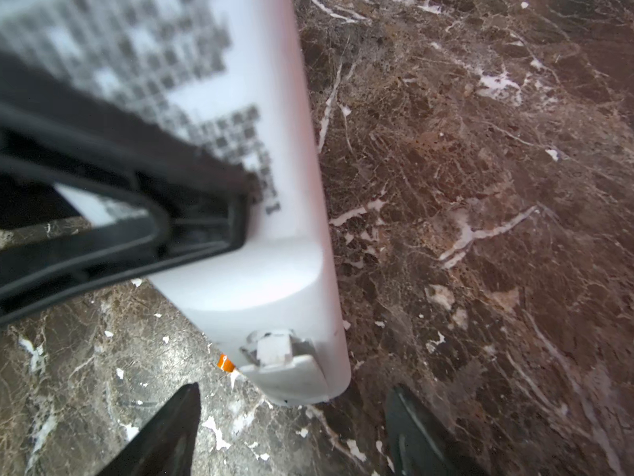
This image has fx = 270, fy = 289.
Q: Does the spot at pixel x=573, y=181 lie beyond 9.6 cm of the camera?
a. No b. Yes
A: b
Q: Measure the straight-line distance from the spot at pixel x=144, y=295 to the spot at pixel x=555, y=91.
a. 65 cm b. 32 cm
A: b
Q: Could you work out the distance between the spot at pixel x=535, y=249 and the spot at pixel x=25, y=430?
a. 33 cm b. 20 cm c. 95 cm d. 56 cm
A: a
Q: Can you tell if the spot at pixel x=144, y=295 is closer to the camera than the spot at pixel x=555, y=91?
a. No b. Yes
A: b
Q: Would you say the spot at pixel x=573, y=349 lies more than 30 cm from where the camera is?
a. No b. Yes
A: a
